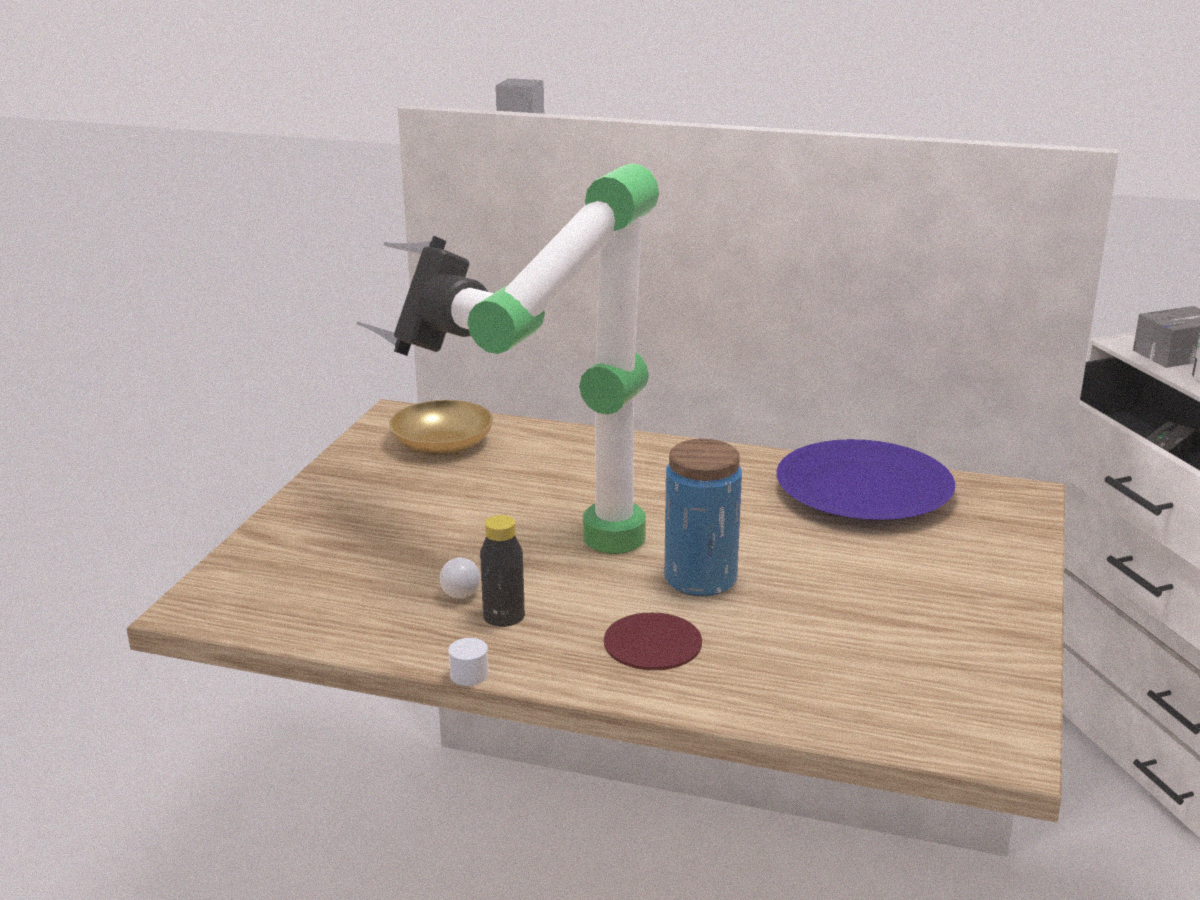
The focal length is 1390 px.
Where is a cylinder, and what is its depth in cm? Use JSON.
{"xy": [468, 661], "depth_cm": 131.0}
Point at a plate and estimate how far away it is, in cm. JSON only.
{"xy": [865, 479], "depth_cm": 169.8}
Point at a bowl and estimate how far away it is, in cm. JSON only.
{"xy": [441, 426], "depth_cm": 183.8}
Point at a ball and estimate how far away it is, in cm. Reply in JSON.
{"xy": [460, 578], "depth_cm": 143.8}
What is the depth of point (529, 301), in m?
1.36
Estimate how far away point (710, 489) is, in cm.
140.2
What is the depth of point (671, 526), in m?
1.44
